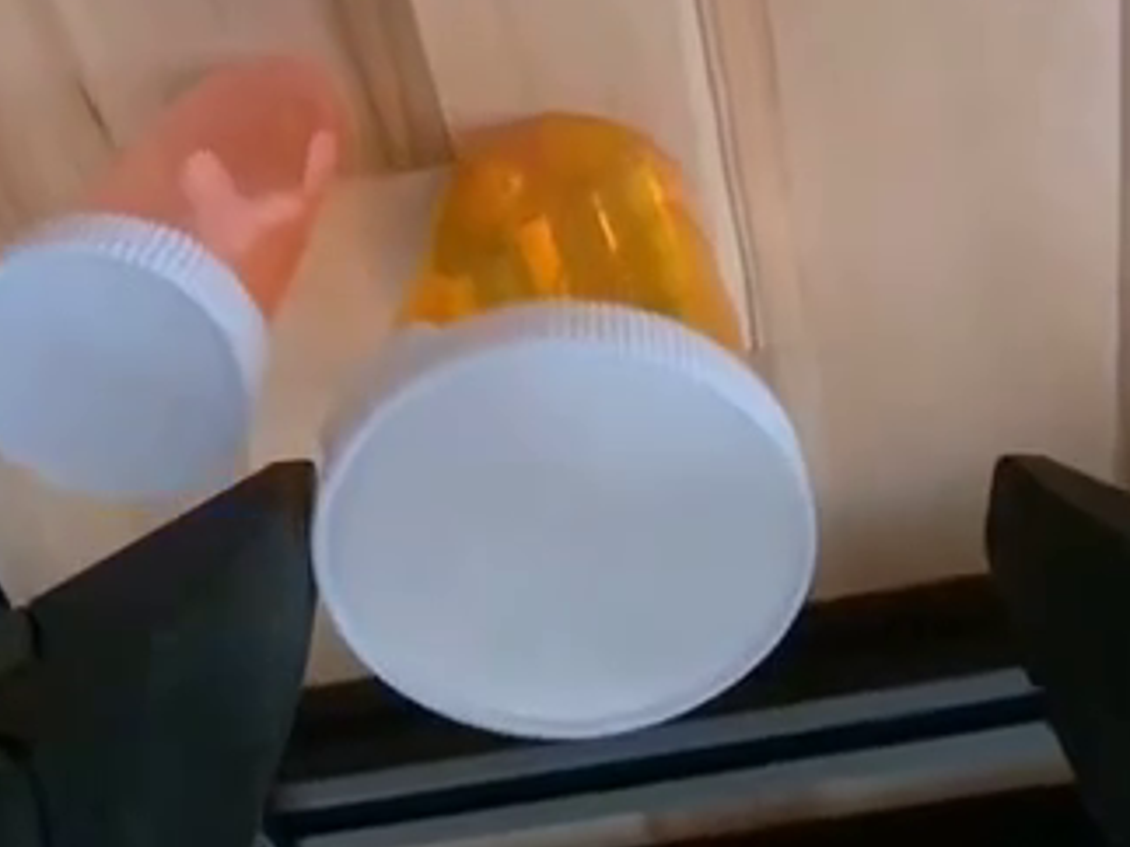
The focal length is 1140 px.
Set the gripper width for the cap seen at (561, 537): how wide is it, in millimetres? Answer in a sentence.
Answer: A gripper closing on the cap seen at (561, 537) needs an opening of about 41 mm.
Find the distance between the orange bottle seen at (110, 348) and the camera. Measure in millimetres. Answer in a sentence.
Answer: The estimated depth of the orange bottle seen at (110, 348) from the camera is 97 mm.
